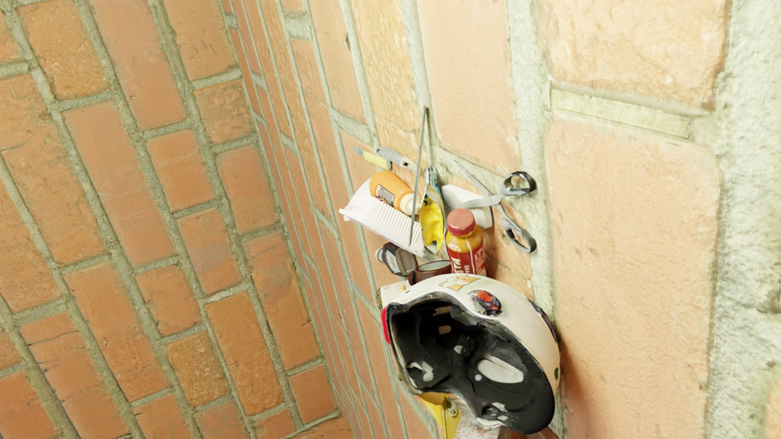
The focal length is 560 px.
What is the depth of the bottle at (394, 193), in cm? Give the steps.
Opposite edges: (369, 180), (413, 205)
Real span across the view ≈ 10.0 cm
Span in pixels = √((413 − 369)² + (205 − 180)²) = 51 px
Depth = focal length × real span / span in pixels = 560 × 10.0 / 51 = 109.8 cm
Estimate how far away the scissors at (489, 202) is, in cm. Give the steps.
Opposite edges: (523, 171), (523, 252)
Real span across the view ≈ 11.3 cm
Span in pixels = 252 − 171 = 81 px
Depth = focal length × real span / span in pixels = 560 × 11.3 / 81 = 78.1 cm
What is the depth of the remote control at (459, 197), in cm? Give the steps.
Opposite edges: (441, 192), (492, 217)
Real span across the view ≈ 9.0 cm
Span in pixels = √((492 − 441)² + (217 − 192)²) = 57 px
Depth = focal length × real span / span in pixels = 560 × 9.0 / 57 = 88.4 cm
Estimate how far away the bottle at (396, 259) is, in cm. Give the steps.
Opposite edges: (377, 249), (414, 270)
Real span across the view ≈ 9.9 cm
Span in pixels = √((414 − 377)² + (270 − 249)²) = 43 px
Depth = focal length × real span / span in pixels = 560 × 9.9 / 43 = 128.9 cm
